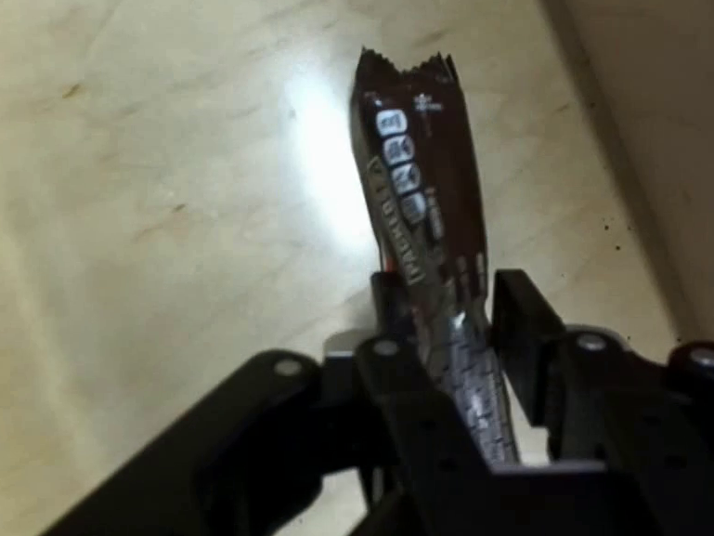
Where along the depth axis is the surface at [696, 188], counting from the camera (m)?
0.191 m.
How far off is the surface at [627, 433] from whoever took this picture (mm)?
94 mm.
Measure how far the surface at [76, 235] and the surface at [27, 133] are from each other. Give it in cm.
3.5 cm.
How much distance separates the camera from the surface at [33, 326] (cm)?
20.0 cm.
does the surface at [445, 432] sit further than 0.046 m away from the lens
Yes.
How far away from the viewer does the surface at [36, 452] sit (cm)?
19.9 cm.
